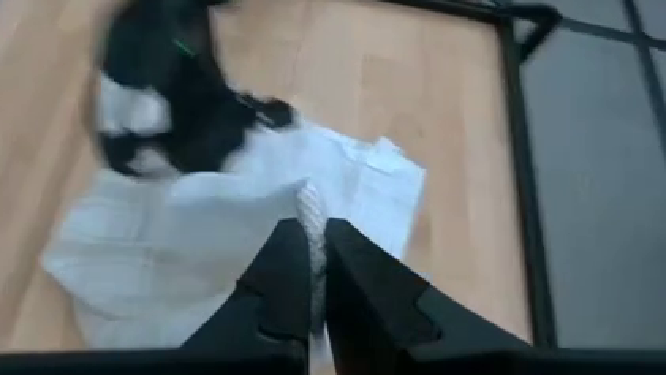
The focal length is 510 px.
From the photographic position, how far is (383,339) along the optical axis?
6.5 centimetres

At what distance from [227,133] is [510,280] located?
0.40 m

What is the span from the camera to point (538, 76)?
2.14 meters

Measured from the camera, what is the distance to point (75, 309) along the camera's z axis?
19.32 inches

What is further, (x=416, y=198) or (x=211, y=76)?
(x=416, y=198)

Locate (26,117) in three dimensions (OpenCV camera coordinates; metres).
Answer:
(-0.366, -0.082, 0.564)

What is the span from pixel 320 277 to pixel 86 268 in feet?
1.61

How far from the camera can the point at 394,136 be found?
69.0cm

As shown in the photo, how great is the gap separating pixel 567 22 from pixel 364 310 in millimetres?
2606

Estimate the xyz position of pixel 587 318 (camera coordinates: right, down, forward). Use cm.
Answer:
(76.2, 39.4, 168.5)

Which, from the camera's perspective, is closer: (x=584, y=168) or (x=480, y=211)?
(x=480, y=211)

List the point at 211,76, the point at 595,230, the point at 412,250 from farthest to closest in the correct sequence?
the point at 595,230 > the point at 412,250 > the point at 211,76

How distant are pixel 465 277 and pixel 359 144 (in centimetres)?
19.9

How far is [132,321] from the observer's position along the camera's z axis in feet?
1.62

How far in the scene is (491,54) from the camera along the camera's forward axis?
31.87 inches

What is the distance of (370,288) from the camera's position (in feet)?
0.25

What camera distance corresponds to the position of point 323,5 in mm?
770

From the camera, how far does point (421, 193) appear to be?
25.96 inches

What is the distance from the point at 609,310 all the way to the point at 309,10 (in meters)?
1.45

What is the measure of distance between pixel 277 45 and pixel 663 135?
1980mm

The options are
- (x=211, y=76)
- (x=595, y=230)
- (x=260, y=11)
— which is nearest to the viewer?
(x=211, y=76)

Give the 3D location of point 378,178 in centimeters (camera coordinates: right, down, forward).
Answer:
(5.3, -1.2, 62.6)

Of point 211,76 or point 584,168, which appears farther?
point 584,168
